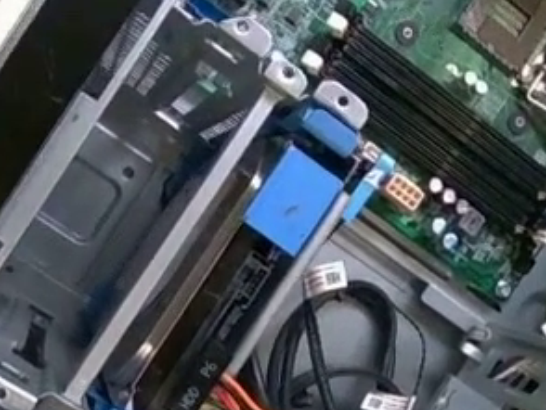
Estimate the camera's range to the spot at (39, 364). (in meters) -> 0.24
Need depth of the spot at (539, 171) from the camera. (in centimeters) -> 40
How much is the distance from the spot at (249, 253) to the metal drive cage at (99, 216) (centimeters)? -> 16
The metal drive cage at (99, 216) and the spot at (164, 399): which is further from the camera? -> metal drive cage at (99, 216)
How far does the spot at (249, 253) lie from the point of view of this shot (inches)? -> 9
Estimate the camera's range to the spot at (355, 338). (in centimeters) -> 40
